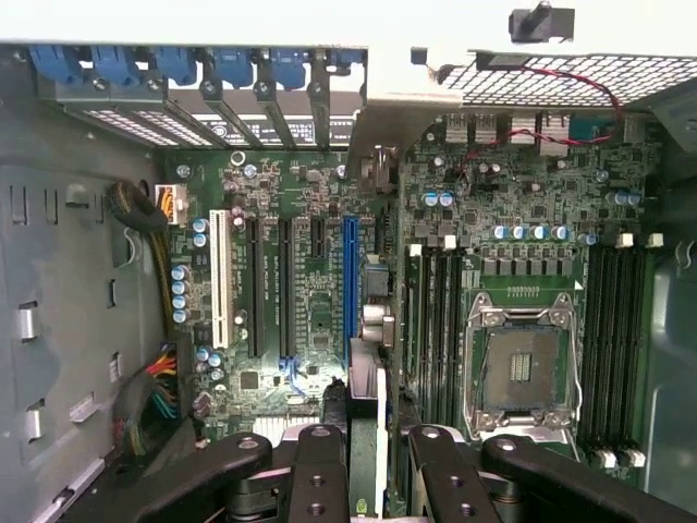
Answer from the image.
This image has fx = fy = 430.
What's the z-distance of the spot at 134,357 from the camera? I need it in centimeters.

approx. 24.0 cm

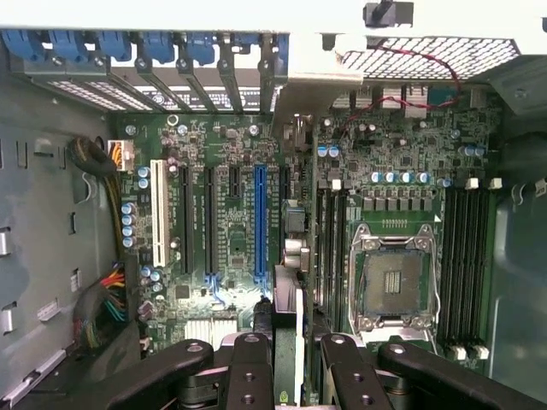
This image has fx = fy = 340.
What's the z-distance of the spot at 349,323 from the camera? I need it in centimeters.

approx. 29.5 cm

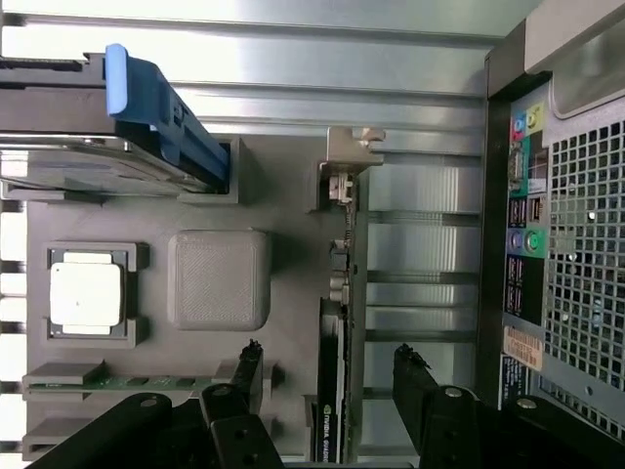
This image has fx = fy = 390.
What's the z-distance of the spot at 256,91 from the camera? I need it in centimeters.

approx. 25.3 cm

